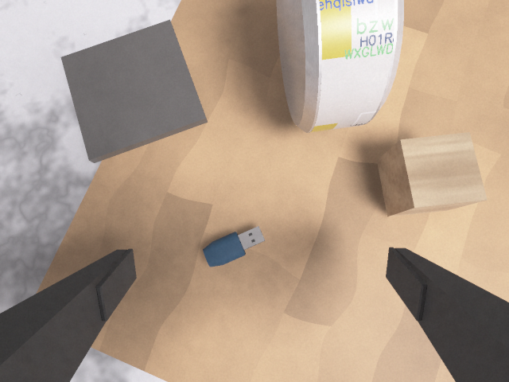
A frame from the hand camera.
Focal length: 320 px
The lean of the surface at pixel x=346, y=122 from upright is 5°.
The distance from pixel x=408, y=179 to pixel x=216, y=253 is 10 cm.
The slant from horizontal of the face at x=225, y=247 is 1°.
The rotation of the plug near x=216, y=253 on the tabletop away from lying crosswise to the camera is 24°.
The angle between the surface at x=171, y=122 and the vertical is 90°.
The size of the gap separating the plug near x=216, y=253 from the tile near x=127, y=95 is 7 cm.
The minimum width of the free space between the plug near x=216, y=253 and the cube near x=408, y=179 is 7 cm.
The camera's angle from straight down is 12°.
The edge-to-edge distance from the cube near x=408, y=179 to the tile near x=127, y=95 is 10 cm.
